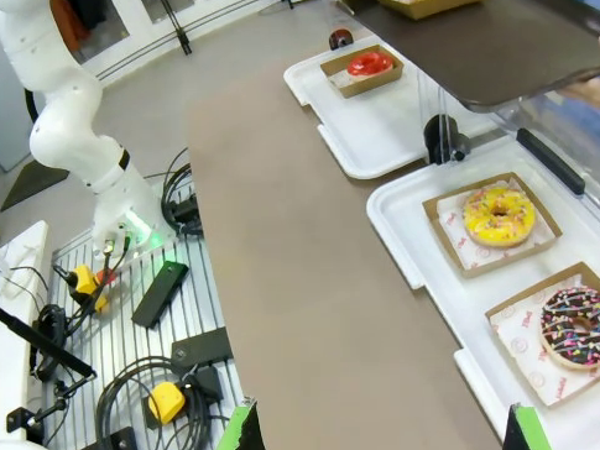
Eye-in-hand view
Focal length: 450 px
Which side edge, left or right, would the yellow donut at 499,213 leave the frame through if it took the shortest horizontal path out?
Right
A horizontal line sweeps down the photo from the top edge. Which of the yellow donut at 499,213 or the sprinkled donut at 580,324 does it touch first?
The yellow donut
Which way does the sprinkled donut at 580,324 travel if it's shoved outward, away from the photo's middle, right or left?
Right
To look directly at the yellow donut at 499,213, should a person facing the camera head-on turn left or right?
Left
